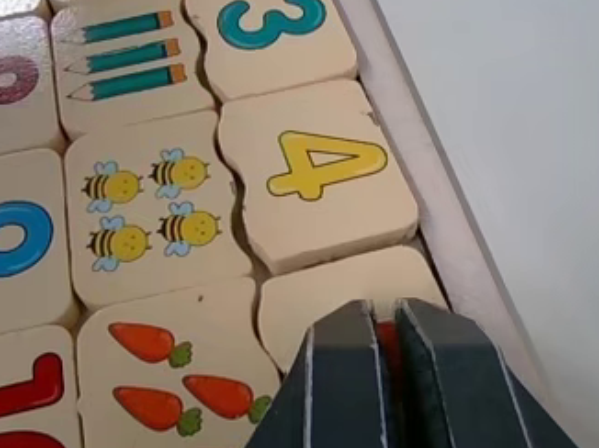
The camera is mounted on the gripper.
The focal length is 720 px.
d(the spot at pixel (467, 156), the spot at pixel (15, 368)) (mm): 81
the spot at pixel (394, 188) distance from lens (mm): 120
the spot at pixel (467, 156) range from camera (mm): 127
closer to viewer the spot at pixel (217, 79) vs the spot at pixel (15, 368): spot at pixel (15, 368)
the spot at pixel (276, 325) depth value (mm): 106
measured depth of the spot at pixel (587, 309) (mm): 110
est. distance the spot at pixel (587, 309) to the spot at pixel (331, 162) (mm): 48
